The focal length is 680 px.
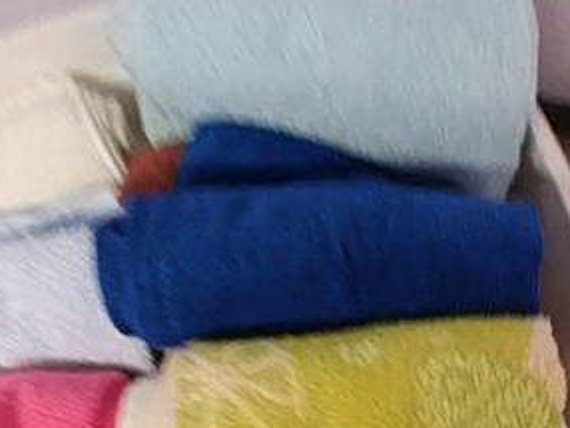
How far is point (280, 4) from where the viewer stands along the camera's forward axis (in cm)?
24.5

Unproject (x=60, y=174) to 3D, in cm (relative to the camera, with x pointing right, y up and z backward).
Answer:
(-10.5, 1.9, -31.0)

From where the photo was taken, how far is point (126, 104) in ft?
1.102

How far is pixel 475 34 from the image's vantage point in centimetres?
23.7

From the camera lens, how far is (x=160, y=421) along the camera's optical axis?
19.7 cm

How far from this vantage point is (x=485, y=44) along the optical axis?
23.7 centimetres

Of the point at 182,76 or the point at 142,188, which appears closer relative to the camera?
the point at 182,76

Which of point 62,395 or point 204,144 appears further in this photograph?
point 204,144

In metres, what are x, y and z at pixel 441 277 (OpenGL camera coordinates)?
(0.048, -0.019, -0.207)

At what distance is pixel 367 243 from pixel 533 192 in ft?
0.314

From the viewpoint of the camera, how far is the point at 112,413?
0.787ft

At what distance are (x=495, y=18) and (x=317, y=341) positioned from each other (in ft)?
0.440

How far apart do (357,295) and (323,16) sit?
10.3 centimetres

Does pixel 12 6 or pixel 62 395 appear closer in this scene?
pixel 62 395

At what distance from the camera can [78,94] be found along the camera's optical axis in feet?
1.046

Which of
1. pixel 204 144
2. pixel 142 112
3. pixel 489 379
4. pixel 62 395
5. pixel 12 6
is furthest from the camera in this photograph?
pixel 12 6

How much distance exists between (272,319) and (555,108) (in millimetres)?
246

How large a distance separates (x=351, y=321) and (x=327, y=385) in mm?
28

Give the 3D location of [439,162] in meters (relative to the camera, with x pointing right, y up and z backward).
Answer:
(0.059, 0.020, -0.258)

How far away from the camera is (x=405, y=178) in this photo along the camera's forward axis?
267mm

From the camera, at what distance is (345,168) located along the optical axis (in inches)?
10.54

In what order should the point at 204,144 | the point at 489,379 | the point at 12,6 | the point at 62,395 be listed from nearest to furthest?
the point at 489,379, the point at 62,395, the point at 204,144, the point at 12,6

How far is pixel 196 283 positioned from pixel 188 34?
95mm
